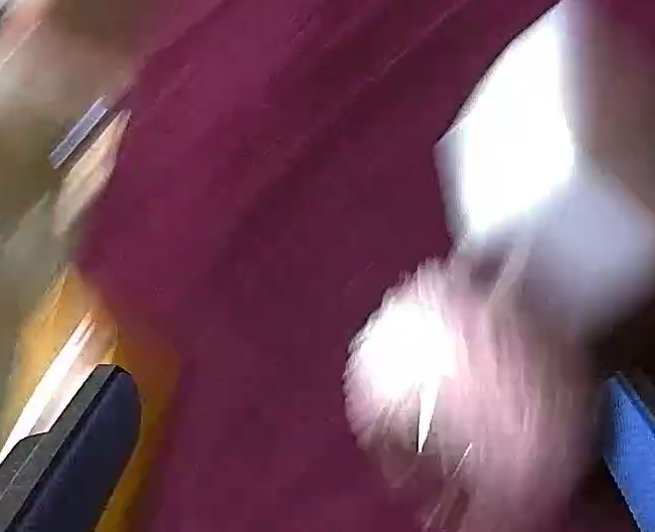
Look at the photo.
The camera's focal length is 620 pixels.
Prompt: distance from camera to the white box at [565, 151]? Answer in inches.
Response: 3.4

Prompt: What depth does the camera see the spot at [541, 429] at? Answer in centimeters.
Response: 9.6

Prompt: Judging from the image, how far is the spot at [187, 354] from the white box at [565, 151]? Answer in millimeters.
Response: 244

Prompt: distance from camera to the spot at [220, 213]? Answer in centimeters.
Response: 30.8

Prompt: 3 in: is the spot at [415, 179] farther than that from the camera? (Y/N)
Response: Y

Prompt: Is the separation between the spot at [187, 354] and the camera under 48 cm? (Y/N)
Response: Y

